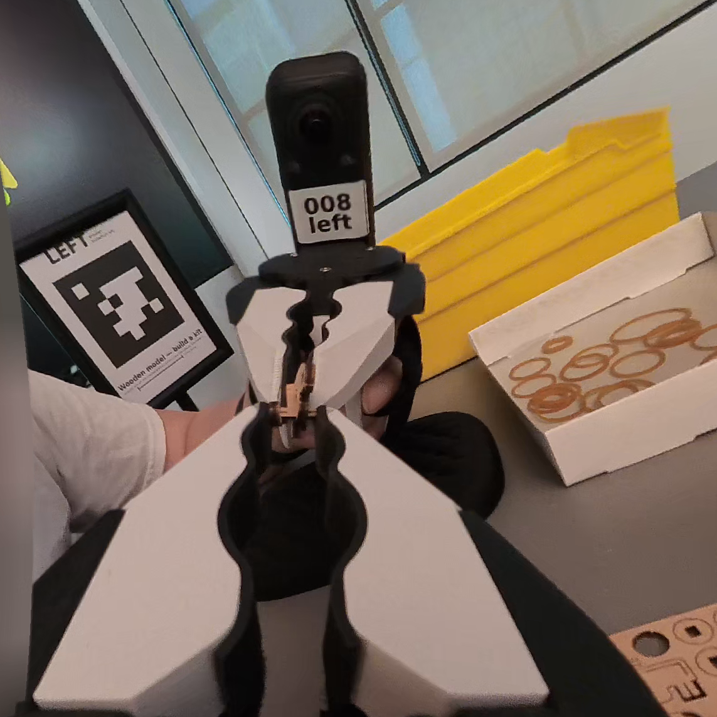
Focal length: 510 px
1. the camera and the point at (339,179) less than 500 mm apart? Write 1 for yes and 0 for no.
1
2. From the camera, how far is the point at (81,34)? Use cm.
about 124.6 cm
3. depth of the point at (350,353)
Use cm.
about 17.8 cm
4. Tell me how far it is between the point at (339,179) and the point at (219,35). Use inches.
about 112.7 in
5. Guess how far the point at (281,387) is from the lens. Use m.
about 0.155 m
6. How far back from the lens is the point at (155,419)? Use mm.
about 469 mm
